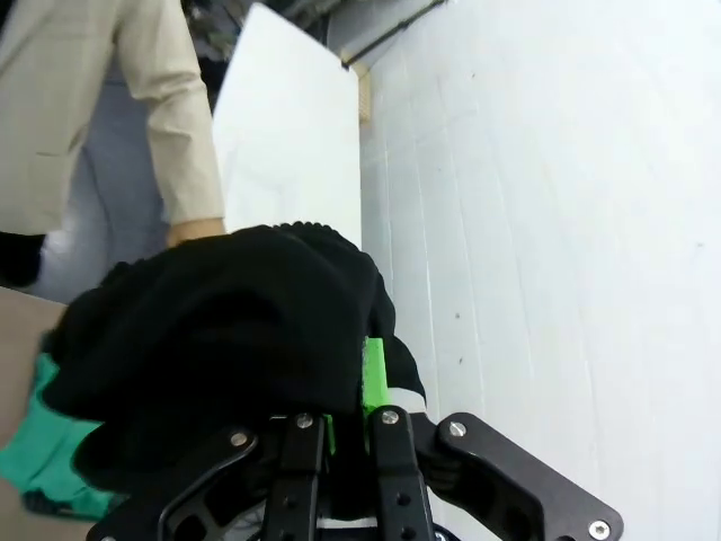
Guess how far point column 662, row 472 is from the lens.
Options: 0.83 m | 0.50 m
0.83 m

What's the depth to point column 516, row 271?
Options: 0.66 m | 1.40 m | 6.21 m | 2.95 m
1.40 m

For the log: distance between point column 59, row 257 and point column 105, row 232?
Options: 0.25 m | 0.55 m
0.25 m

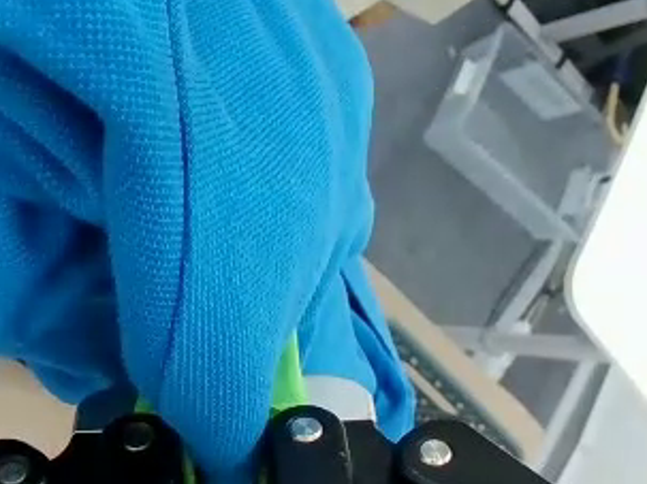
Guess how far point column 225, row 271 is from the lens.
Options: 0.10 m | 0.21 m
0.10 m

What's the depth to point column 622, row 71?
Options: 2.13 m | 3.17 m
2.13 m

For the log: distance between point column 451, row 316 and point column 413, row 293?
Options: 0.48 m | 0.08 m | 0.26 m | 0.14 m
0.14 m

